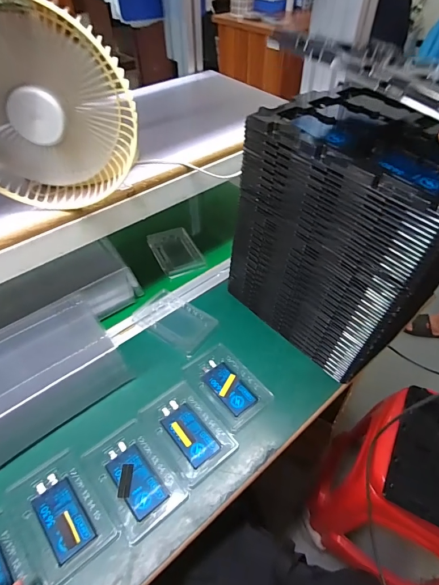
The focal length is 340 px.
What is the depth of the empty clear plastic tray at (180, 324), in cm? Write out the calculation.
Edges: (146, 302), (204, 340)
Physical size ≈ 12.4 cm
Apparent size = √((204 − 146)² + (340 − 302)²) = 69 px
Depth = focal length × physical size / apparent size = 340 × 12.4 / 69 = 61.1 cm
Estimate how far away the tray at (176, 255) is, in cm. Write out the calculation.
Edges: (155, 259), (196, 246)
Physical size ≈ 9.1 cm
Apparent size = √((196 − 155)² + (259 − 246)²) = 43 px
Depth = focal length × physical size / apparent size = 340 × 9.1 / 43 = 72.0 cm
